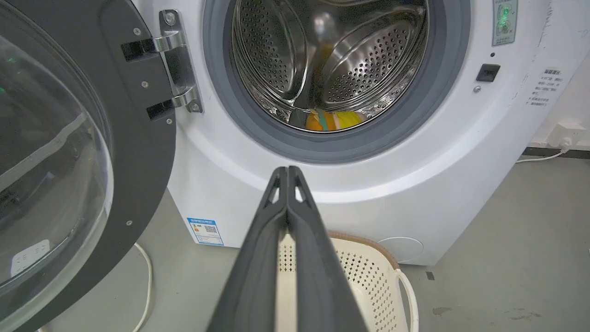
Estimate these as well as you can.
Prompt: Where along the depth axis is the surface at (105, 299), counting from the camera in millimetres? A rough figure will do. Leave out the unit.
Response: 529

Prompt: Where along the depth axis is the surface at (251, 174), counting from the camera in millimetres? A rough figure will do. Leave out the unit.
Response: 448

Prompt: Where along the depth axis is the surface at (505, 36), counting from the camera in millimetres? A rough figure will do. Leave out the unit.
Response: 264

